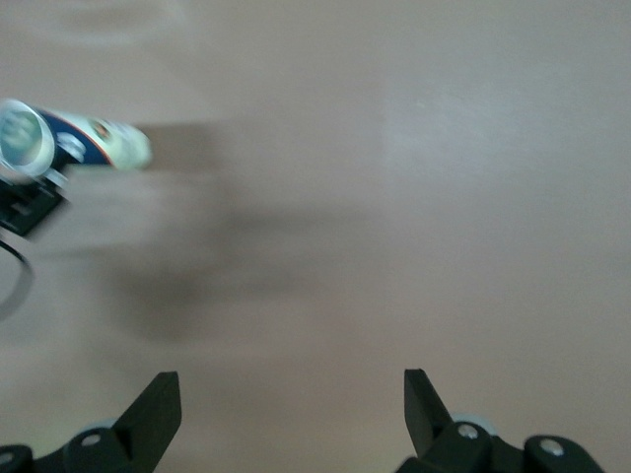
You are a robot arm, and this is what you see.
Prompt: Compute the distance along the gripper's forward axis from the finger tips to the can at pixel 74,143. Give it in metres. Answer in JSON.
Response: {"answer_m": 0.31}

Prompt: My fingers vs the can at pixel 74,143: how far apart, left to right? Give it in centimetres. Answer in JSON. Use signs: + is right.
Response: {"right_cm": -28}

